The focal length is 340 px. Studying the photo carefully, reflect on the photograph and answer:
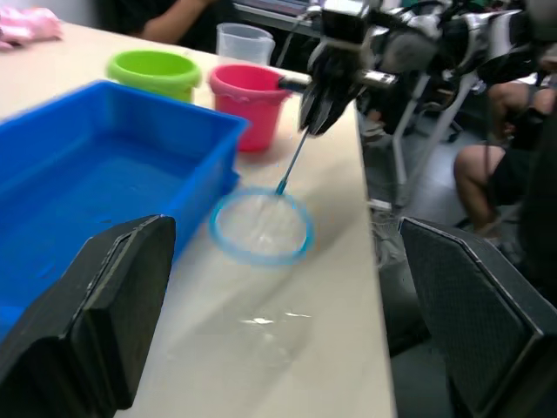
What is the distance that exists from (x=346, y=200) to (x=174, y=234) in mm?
383

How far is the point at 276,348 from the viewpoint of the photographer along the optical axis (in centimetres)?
27.5

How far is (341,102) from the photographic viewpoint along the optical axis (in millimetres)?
349

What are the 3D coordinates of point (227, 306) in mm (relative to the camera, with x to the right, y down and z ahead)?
(-42, 84, 300)

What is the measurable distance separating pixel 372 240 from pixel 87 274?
376 mm

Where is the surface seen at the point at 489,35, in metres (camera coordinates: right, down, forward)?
(0.253, -0.207, 0.396)

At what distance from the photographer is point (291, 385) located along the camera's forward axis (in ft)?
0.831

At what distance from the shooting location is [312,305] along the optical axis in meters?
0.316

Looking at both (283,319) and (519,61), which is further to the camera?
(519,61)

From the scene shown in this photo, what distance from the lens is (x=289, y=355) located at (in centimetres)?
27.2

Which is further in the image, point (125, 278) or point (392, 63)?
point (392, 63)

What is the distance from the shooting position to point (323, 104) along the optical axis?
0.343 metres

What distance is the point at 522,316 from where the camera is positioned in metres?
0.057

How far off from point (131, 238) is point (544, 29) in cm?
48.5

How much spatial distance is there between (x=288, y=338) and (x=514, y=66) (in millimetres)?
407

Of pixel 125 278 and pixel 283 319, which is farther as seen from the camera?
pixel 283 319

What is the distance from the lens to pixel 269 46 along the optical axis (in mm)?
597

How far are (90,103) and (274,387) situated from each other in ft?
1.230

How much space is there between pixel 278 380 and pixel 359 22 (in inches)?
12.08

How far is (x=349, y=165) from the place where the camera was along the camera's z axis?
543 mm

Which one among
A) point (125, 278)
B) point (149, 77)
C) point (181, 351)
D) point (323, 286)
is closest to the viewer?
point (125, 278)

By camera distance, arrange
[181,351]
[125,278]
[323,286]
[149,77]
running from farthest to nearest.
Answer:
[149,77] > [323,286] > [181,351] > [125,278]

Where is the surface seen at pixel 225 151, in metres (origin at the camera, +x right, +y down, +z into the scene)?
(-0.050, -0.059, 0.343)
